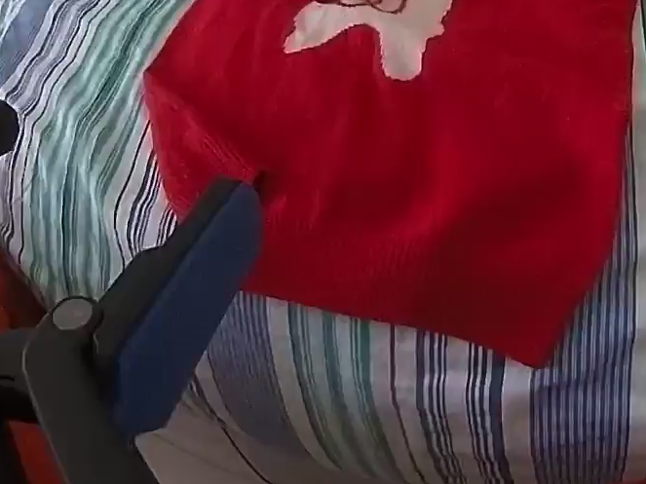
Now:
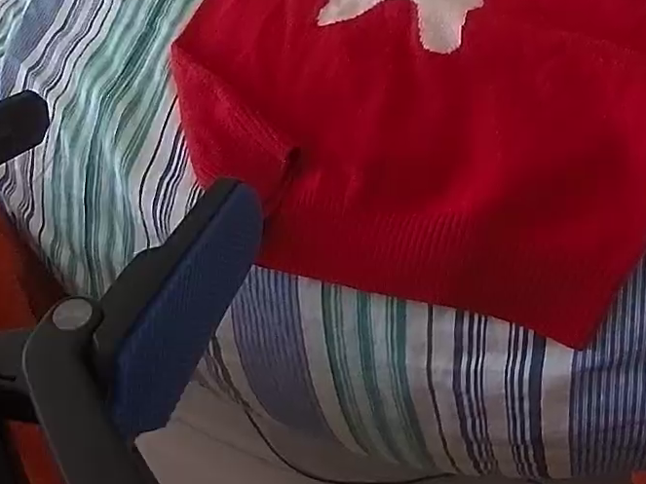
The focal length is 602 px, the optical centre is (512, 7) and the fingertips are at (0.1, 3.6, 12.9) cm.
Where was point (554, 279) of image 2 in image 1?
[515, 301]
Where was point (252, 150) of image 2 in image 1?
[220, 174]
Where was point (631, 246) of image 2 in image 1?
[588, 268]
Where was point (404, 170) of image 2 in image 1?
[367, 194]
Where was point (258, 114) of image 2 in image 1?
[226, 139]
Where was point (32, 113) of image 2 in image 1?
[4, 122]
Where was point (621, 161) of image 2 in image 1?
[577, 184]
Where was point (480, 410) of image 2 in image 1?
[444, 426]
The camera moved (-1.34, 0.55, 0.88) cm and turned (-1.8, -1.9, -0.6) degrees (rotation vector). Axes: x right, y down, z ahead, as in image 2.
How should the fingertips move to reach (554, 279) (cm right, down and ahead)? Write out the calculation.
Match in image 1: (515, 301)
Lens distortion: too large to triangulate
Estimated depth: about 27.7 cm
Right of the camera: about 2.1 cm
Down from the camera: about 13.5 cm
From the fingertips = (right, down, depth) - fingertips = (2.1, 13.5, 27.7) - (0.1, 3.6, 12.9) = (2.0, 9.9, 14.8) cm
Would closing now pinch that exact spot? no
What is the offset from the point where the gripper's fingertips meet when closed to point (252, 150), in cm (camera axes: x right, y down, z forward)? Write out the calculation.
Match in image 1: (220, 174)
Lens distortion: too large to triangulate
Estimated depth: about 32.0 cm
Right of the camera: about -15.1 cm
Down from the camera: about 8.3 cm
From the fingertips = (right, down, depth) - fingertips = (-15.1, 8.3, 32.0) - (0.1, 3.6, 12.9) = (-15.2, 4.7, 19.1) cm
Would closing now pinch that exact spot? no
